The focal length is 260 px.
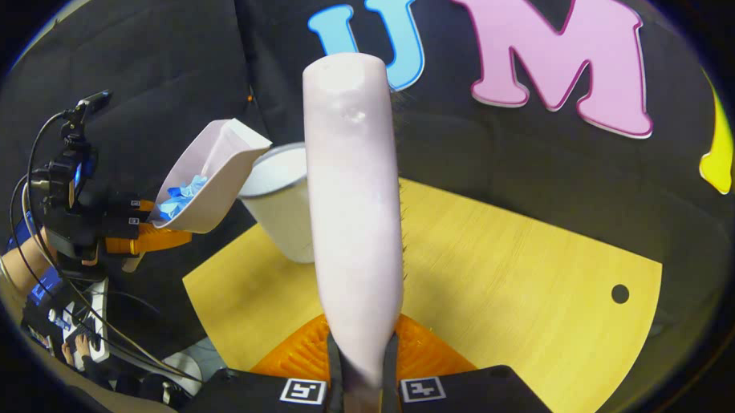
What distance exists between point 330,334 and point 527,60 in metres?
0.565

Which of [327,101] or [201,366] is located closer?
[327,101]

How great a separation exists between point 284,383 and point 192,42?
1295mm

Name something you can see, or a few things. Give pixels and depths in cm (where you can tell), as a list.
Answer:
- dustpan (212, 179)
- yellow wooden desktop (505, 286): 45.1 cm
- white garbage bin (280, 206)
- small broom (352, 230): 9.4 cm

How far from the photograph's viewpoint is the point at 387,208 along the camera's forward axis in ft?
0.316

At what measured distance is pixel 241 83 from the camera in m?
0.931

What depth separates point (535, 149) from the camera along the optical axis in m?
0.472

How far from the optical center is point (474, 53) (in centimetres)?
40.3

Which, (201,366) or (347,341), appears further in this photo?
(201,366)

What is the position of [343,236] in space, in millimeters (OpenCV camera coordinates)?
(-9, 13, 95)

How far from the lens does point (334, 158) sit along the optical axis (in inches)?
3.71

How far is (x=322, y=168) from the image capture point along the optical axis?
0.096 meters

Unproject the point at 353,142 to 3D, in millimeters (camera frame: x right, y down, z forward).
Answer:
(-5, -27, 93)

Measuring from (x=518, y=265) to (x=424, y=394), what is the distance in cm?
53.5

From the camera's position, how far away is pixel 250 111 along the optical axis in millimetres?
1028

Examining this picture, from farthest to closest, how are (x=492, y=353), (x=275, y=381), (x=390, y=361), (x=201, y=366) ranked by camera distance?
(x=201, y=366) > (x=492, y=353) > (x=390, y=361) > (x=275, y=381)

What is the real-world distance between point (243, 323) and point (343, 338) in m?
0.542

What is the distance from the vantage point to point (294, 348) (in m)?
0.090
